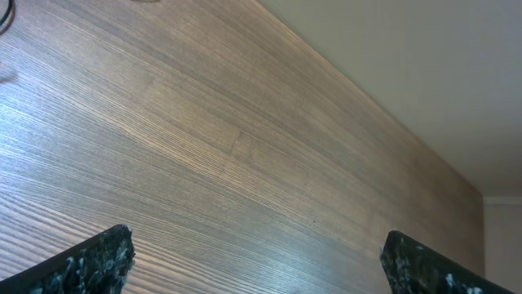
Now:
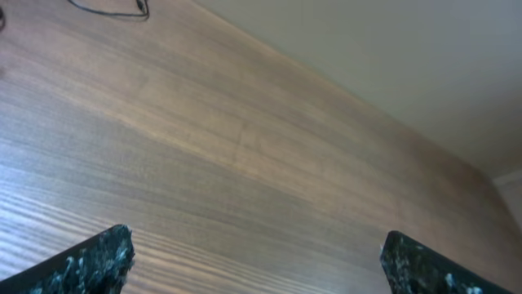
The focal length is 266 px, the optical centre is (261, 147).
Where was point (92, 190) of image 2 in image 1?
[91, 199]
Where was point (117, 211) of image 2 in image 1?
[110, 217]
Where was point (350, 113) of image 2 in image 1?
[357, 119]
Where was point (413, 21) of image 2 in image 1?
[455, 45]
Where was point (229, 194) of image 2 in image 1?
[210, 205]
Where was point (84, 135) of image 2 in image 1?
[87, 144]
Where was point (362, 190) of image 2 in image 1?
[338, 204]
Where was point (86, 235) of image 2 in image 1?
[85, 238]
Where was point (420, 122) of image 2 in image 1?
[430, 134]
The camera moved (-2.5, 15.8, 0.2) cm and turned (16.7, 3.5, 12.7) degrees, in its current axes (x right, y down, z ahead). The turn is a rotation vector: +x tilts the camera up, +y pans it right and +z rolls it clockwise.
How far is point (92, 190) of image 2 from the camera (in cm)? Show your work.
Match in image 1: (91, 199)
Lens distortion: small
Corrected for the turn = (91, 199) rotated by (-16.7, -3.5, -12.7) degrees = (70, 338)
Parallax in y = 338 - 190 = 148 px
Pixels from centre = 338 - 147 = 191 px
Depth = (focal length × move down - pixels from centre × move ahead) / parallax = (266 × 15.8 - 191 × 0.2) / 148 = (4202.8 - 38.2) / 148 = 4164.6 / 148 = 28.1 cm
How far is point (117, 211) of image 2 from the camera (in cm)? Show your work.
Match in image 1: (110, 217)
Lens distortion: small
Corrected for the turn = (110, 217) rotated by (-16.7, -3.5, -12.7) degrees = (94, 357)
Parallax in y = 357 - 211 = 146 px
Pixels from centre = 357 - 147 = 210 px
Depth = (focal length × move down - pixels from centre × move ahead) / parallax = (266 × 15.8 - 210 × 0.2) / 146 = (4202.8 - 42) / 146 = 4160.8 / 146 = 28.5 cm
